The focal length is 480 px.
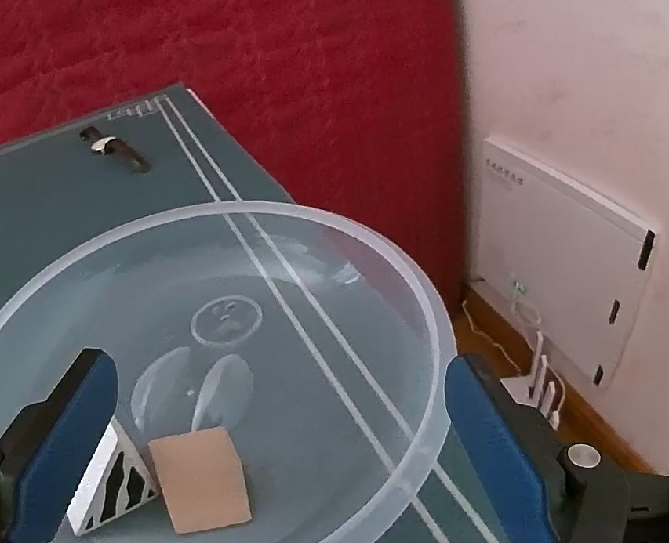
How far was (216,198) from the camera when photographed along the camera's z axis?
1.175 ft

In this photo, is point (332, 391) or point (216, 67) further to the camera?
point (216, 67)

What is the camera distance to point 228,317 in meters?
0.251

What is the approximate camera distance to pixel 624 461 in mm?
751

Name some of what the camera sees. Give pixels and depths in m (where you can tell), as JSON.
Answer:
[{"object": "clear plastic bowl", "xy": [434, 319]}, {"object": "tan wooden block", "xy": [203, 479], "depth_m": 0.161}]

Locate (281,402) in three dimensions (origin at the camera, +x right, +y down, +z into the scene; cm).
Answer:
(-2.3, 5.8, 20.8)

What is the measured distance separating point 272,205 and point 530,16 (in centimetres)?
62.5

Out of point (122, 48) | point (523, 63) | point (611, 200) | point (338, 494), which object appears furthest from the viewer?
point (523, 63)

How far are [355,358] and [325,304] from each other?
41 millimetres

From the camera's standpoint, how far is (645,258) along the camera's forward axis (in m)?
0.606

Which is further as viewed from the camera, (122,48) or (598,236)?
(598,236)

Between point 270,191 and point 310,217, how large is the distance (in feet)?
0.346

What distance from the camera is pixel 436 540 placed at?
0.502 feet

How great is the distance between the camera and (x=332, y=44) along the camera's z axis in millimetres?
709

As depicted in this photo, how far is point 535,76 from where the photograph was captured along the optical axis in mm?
696

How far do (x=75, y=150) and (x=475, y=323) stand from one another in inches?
38.22

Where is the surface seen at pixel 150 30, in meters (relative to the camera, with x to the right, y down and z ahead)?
(-0.254, -0.337, 0.582)

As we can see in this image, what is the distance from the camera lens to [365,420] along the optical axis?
19.7cm
